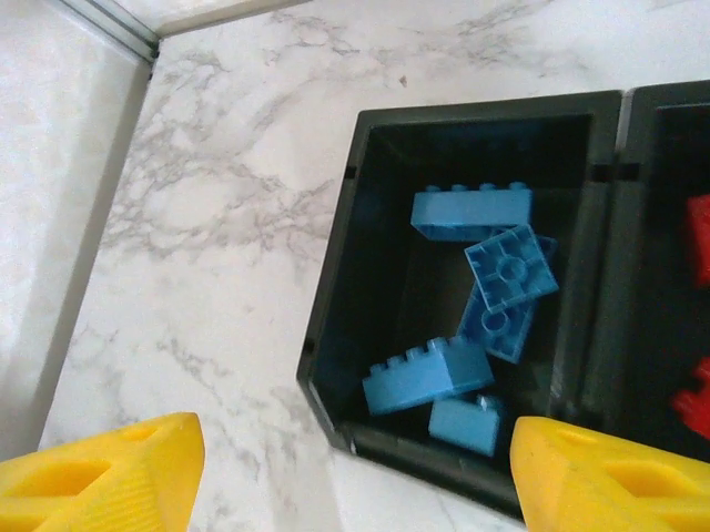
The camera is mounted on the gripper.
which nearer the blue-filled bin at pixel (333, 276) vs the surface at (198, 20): The blue-filled bin at pixel (333, 276)
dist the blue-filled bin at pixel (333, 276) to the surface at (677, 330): 16.1 cm
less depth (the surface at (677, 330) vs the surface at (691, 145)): The surface at (691, 145)
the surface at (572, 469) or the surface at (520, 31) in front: The surface at (572, 469)
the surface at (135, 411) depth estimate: 38.3 cm
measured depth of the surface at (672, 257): 20.6 cm
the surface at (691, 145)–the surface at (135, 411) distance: 42.7 cm
